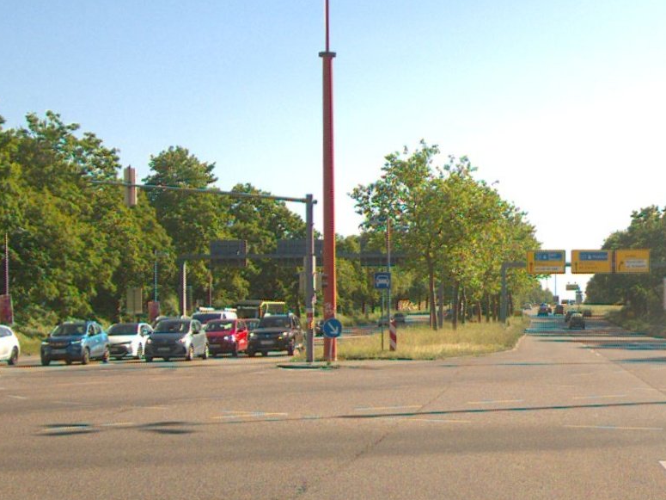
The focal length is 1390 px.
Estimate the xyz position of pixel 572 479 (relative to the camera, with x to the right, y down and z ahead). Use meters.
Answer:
(2.32, 2.13, 13.28)

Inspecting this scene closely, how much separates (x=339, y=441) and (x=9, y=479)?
193 inches

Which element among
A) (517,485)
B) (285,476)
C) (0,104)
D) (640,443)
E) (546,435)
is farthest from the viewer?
(0,104)

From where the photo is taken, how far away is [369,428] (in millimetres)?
19512

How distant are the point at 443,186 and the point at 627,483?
67072mm

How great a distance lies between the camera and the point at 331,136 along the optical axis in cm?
4867

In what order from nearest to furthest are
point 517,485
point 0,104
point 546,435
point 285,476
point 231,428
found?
point 517,485 → point 285,476 → point 546,435 → point 231,428 → point 0,104

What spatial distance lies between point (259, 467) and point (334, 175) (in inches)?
1353

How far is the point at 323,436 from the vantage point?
60.0 ft

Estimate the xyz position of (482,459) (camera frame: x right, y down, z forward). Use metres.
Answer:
(1.65, 2.21, 15.32)

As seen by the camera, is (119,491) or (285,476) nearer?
(119,491)

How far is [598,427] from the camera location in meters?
19.4

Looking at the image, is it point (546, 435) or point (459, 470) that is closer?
point (459, 470)

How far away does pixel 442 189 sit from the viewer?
262 feet

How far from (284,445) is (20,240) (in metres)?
63.1

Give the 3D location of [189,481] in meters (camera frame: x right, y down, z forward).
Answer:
(-1.36, 2.10, 13.50)

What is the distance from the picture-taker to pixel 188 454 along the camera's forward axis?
16172mm

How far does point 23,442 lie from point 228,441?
2.50 m

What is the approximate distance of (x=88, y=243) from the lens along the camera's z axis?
81.9 meters

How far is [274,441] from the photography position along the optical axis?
17775 millimetres

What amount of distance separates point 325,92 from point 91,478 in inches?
1399

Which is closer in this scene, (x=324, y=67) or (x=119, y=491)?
(x=119, y=491)

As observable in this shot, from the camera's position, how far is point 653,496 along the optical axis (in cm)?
1190
